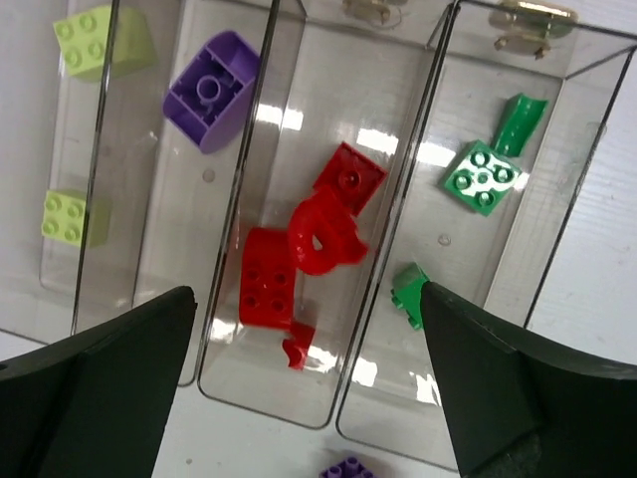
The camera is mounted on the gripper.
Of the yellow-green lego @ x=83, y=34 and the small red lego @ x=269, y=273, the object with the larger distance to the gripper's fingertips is the yellow-green lego.
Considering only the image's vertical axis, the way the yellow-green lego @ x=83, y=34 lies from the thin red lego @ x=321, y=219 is up.
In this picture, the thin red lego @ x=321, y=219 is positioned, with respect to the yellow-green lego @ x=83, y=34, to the right.
